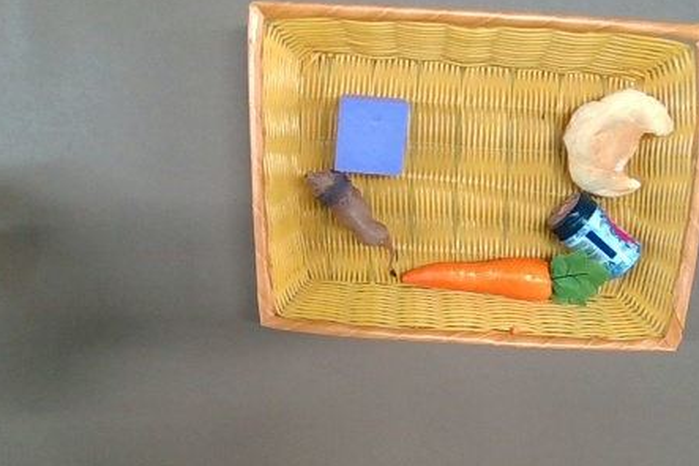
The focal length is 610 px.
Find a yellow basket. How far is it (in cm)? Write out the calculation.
Pixel: (278, 174)
Endpoints: (466, 342), (483, 15)
Size in the image = sqrt((483 - 466)**2 + (342 - 15)**2) = 327 px
Actual size ~ 28.2 cm
Distance = focal length * actual size / size in the image = 610 * 28.2 / 327 = 52.6 cm
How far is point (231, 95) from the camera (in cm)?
58.3
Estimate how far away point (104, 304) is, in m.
0.630
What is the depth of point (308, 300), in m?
0.586
